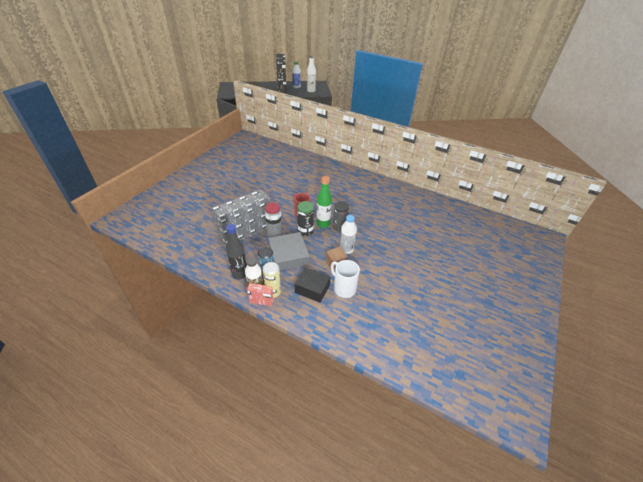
In this photo, of the jar at 340,215 and the can at 272,277, the one closer to the camera is the can.
The bottle at 324,204 appears at a camera distance of 1.41 meters.
Along the camera's viewing axis, the spot at pixel 233,251 is 1.19 meters out.
By my estimate, the spot at pixel 370,438 is 1.74 meters from the camera.
The real-world distance between the can at 272,277 and the jar at 340,215 is approximately 0.42 meters.
The estimated distance from the bottle at 324,204 to the spot at pixel 301,91 is 1.41 meters.
